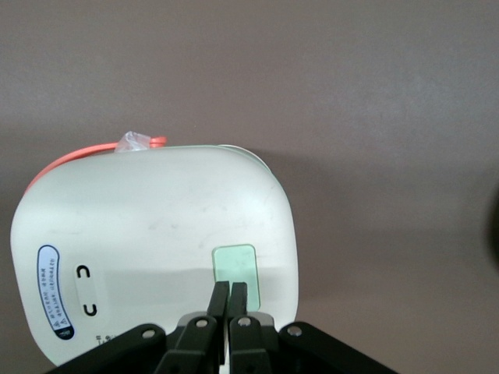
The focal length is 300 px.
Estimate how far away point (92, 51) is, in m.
0.340
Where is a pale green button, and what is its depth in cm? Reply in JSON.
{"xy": [235, 261], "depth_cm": 18.0}
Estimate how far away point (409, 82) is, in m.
0.336
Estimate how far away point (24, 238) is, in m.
0.180
